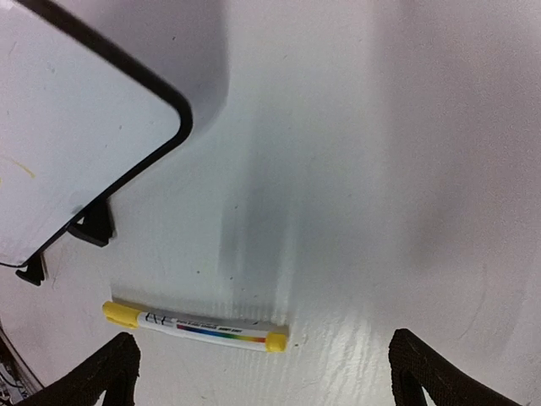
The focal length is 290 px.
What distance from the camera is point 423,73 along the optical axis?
105 mm

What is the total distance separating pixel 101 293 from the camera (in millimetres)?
205

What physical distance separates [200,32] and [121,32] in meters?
0.090

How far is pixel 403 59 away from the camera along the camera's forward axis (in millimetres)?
108

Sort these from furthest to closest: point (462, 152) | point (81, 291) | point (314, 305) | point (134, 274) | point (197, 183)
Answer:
point (81, 291)
point (134, 274)
point (197, 183)
point (314, 305)
point (462, 152)

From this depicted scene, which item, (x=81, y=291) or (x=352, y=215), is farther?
(x=81, y=291)

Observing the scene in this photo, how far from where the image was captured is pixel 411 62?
10.7cm

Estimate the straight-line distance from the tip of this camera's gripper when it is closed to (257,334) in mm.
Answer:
53

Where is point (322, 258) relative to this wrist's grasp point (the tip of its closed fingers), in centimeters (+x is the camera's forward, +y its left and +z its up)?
(3.4, -2.4, 2.7)

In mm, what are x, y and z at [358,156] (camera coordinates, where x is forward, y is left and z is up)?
(120, -41, 21)

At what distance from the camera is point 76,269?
0.221 meters

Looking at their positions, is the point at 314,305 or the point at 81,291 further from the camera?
the point at 81,291

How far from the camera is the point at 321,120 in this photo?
0.412 feet

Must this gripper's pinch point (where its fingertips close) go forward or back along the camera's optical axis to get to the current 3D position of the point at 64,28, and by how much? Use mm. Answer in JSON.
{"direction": "back", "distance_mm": 22}

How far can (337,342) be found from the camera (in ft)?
0.414

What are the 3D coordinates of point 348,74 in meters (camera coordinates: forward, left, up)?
(0.119, -0.038, 0.059)

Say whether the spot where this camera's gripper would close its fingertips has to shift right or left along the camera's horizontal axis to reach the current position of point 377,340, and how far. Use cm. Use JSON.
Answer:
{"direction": "right", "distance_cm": 5.0}

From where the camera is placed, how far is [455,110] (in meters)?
0.100

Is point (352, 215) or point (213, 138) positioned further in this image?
point (213, 138)

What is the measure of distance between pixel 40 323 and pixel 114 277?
0.228 metres

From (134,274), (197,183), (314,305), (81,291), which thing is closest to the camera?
(314,305)

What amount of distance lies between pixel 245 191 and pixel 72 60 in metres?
0.099

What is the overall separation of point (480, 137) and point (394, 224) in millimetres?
54

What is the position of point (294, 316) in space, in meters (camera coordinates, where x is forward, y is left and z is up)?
(0.135, -0.015, -0.055)

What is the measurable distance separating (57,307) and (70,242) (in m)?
0.096

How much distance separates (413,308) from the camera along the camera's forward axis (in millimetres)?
111

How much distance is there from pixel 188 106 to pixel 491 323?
0.171m
